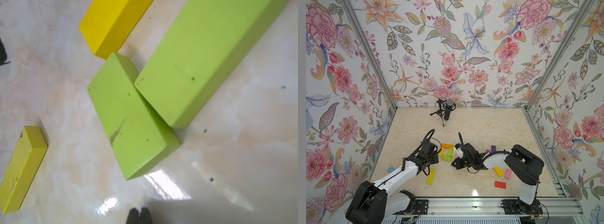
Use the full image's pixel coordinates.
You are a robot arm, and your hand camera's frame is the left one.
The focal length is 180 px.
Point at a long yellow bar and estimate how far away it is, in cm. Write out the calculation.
Pixel: (22, 169)
Opposite edges: (4, 214), (39, 127)
Size in the image = √((39 − 4)² + (214 − 127)²) = 94 px
Real size ≈ 9.4 cm
Depth = focal length × real size / size in the image = 180 × 9.4 / 94 = 18.0 cm
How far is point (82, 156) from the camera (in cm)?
13.5
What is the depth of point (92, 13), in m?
0.116
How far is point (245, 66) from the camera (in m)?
0.075
